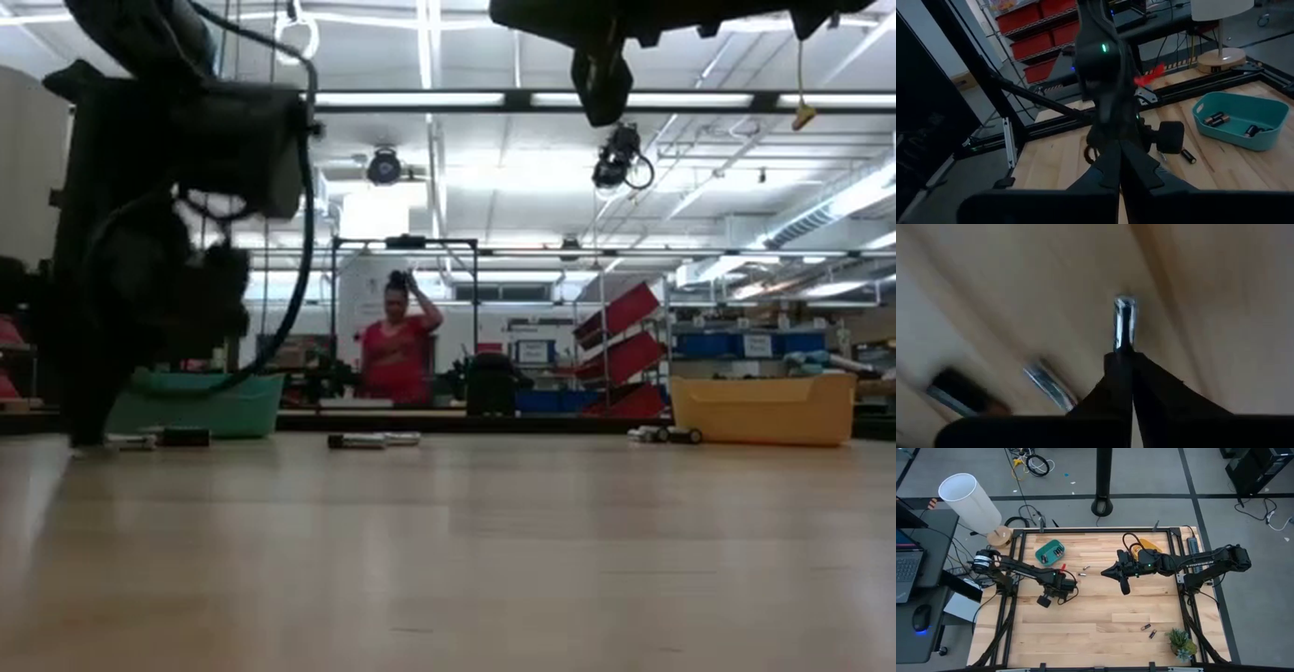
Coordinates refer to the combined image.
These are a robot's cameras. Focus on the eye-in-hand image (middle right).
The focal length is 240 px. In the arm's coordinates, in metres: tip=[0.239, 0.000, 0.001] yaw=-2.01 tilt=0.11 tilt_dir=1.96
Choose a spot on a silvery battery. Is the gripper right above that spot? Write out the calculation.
Silvery battery: pixel (1124, 322)
Spot straight below the gripper: (1130, 353)
Gap right in the image ≈ -0.003 m
Gap up in the image ≈ 0.018 m
Image right, in the arm's axes = (cos(yaw), sin(yaw)) = (cos(-2.01), sin(-2.01)) = (-0.425, -0.905)
Image up, in the arm's axes = (-sin(yaw), cos(yaw)) = (0.905, -0.425)
Move = gap right × image right + gap up × image up = -0.003 × (-0.425, -0.905) + 0.018 × (0.905, -0.425) = (0.018, -0.005) m
New position = tip + move = (0.239, 0.000) + (0.018, -0.005) = (0.257, -0.005) m
Length of the move = √(0.018² + (-0.005)²) = 0.019 m
Lined up (within 0.02 m)? 0.019 < 0.02, so yes
